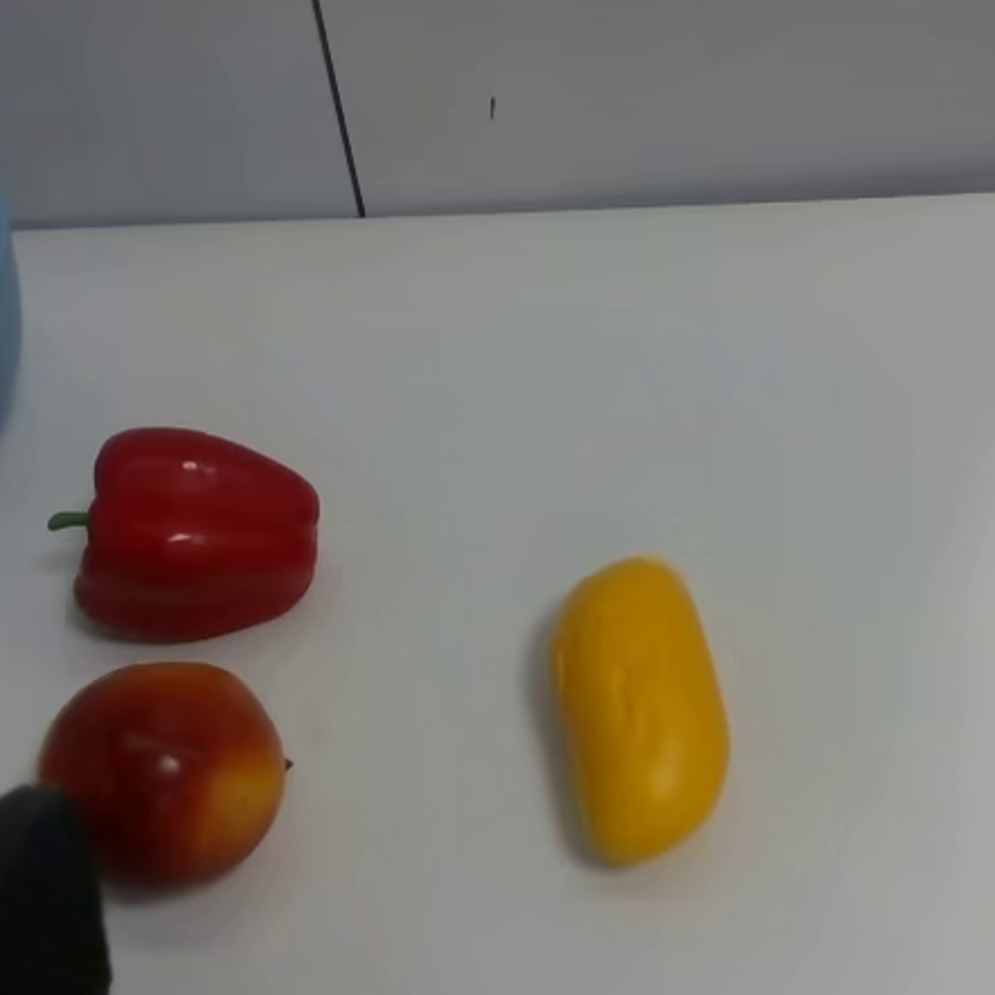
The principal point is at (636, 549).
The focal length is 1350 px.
Express the mango's location in a fingertip-centered frame whose axes match the camera (x forward, y right, z up). Units: centimeters.
Answer: (35.2, -0.4, -2.5)
I'm trying to figure out where the apple is compared to the tips of the gripper fingers. Can you give me x, y, z in centimeters? The axes follow the camera: x forward, y right, z up.
Answer: (31.5, -15.6, -4.1)
